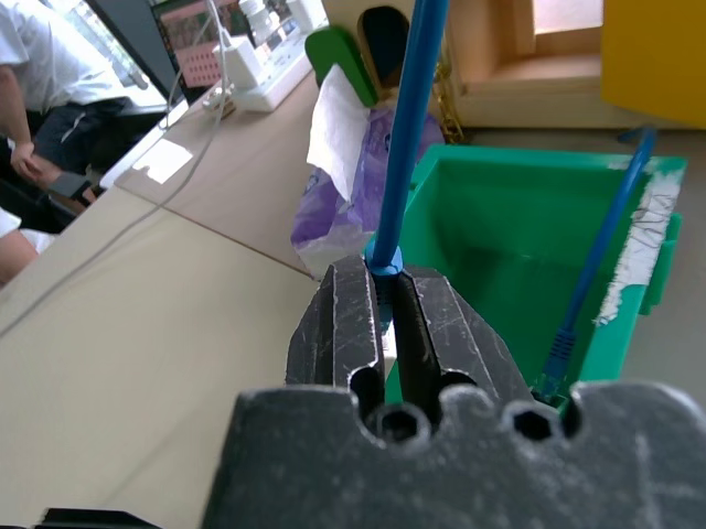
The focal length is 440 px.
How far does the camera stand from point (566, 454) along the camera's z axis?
0.162 feet

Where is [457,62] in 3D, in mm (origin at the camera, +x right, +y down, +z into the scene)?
(84, -153, 325)

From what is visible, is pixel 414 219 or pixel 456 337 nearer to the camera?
pixel 456 337

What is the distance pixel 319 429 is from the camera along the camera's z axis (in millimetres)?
55

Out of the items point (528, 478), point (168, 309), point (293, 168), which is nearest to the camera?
point (528, 478)

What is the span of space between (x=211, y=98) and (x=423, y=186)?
0.524m

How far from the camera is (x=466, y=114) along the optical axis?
1.134ft

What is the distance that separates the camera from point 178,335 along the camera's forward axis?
0.362 meters

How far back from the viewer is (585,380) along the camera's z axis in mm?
150

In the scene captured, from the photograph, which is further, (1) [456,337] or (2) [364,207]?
(2) [364,207]

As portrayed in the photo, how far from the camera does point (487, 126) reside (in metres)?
0.351

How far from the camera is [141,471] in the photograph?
0.290m

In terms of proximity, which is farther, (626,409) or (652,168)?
(652,168)

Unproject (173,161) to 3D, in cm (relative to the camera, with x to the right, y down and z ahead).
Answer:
(-23.9, -14.5, 60.5)

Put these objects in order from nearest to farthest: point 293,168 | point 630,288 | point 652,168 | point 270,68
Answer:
point 630,288 → point 652,168 → point 293,168 → point 270,68

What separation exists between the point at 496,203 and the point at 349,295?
19.5 centimetres

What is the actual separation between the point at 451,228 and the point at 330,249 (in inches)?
3.07

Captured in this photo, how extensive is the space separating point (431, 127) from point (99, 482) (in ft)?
1.157

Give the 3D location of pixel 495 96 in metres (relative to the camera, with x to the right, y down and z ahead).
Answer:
(0.114, -0.127, 0.325)

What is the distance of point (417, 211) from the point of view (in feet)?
0.790

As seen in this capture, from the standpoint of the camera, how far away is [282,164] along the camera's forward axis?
0.476 meters

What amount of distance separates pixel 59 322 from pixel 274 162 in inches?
11.29

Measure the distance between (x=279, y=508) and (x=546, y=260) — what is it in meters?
0.249
